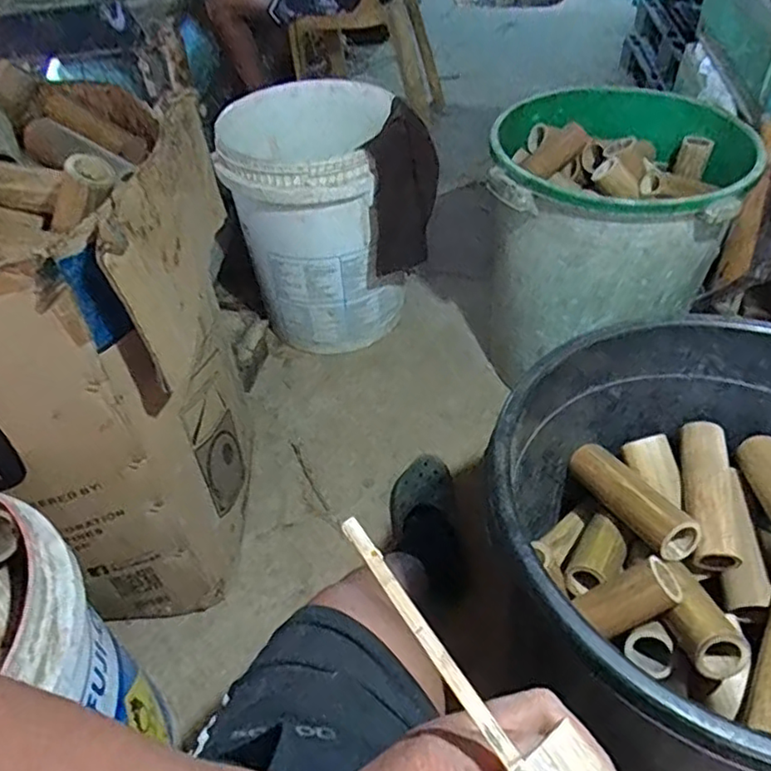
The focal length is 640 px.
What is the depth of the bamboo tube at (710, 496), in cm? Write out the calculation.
Opposite edges: (699, 421), (718, 571)
Real size ≈ 18.3 cm
Size in the image = sqrt((718 - 699)^2 + (571 - 421)^2) = 151 px
Depth = focal length * real size / size in the image = 640 * 18.3 / 151 = 77.6 cm
